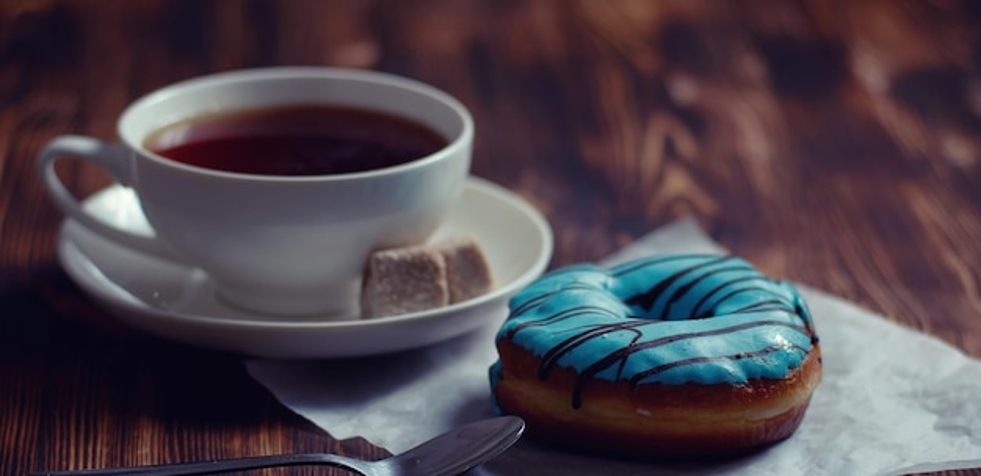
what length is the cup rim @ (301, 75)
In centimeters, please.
10.9 centimeters

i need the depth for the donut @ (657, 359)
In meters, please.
0.522 meters

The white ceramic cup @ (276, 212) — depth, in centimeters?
58.0 centimeters

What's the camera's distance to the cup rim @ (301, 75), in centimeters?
65.1 centimeters

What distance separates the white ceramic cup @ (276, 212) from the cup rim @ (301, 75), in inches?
3.3 inches

